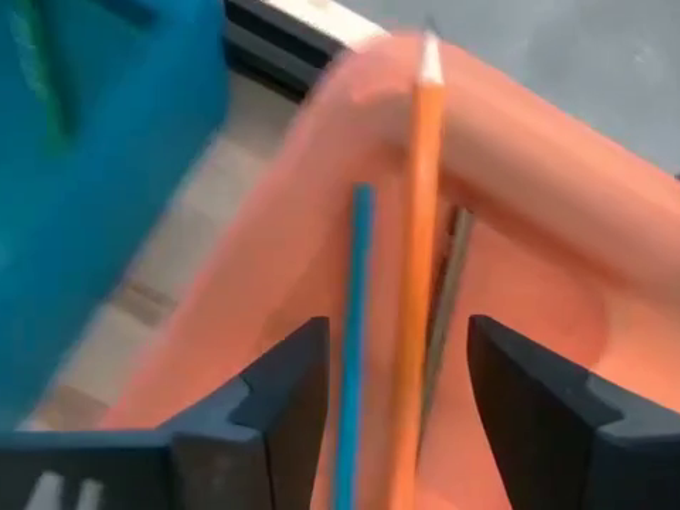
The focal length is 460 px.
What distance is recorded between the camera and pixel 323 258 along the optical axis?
164 millimetres

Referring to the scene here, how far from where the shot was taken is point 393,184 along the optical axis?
166 millimetres

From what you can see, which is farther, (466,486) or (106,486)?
(466,486)

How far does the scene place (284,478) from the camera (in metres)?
0.07

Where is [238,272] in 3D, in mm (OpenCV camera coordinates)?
(-35, 6, 164)

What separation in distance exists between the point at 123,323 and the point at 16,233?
4.9 cm

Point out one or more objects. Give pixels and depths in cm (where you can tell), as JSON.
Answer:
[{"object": "orange pencil", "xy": [417, 225]}, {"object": "blue pencil", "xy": [353, 296], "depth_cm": 15.9}, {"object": "orange bin", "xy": [565, 269], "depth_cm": 16.3}]

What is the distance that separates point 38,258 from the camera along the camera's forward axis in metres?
0.11

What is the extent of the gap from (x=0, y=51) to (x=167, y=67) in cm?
10.5

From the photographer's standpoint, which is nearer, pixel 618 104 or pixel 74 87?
pixel 74 87

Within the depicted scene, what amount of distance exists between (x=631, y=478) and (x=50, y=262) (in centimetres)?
12.6

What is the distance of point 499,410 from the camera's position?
8.6 centimetres

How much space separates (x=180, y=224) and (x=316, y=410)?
10.4 centimetres

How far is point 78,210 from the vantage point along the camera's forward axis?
115 millimetres

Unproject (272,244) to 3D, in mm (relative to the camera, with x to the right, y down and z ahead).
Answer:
(-24, -4, 164)

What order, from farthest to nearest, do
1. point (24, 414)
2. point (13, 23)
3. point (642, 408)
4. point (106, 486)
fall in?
1. point (13, 23)
2. point (24, 414)
3. point (642, 408)
4. point (106, 486)

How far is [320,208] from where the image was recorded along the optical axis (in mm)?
165

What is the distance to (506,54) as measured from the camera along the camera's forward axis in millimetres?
929
